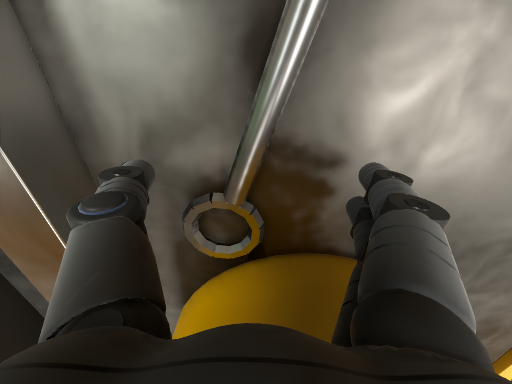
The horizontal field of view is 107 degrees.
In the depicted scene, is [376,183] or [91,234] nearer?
[91,234]

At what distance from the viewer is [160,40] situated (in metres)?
0.131

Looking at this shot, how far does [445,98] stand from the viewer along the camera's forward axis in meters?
0.147

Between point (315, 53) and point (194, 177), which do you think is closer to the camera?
point (315, 53)

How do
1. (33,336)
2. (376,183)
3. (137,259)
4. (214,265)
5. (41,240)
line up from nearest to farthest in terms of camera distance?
1. (137,259)
2. (376,183)
3. (41,240)
4. (214,265)
5. (33,336)

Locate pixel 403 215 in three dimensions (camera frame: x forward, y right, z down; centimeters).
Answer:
(7.5, 5.9, 0.9)

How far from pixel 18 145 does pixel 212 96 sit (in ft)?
0.435

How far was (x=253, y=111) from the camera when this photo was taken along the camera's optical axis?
131 mm

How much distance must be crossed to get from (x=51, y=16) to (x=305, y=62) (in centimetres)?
17.4

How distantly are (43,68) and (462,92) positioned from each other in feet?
1.037

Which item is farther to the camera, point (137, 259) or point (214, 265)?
point (214, 265)

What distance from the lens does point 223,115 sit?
15.4cm

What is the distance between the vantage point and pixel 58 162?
0.149 m

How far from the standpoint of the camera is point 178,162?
0.173 metres

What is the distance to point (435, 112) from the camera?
5.98 inches

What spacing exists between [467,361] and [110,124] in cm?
21.9

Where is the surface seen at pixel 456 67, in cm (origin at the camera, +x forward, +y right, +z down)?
(13.8, 14.6, -9.1)

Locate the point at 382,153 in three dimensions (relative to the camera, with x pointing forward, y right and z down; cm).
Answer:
(16.8, 11.3, -3.4)

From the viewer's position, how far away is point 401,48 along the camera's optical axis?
0.133 metres

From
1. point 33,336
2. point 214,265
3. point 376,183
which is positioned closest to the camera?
point 376,183

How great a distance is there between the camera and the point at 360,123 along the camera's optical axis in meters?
0.156

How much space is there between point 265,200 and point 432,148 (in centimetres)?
15.5

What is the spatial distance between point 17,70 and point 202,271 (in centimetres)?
23.4
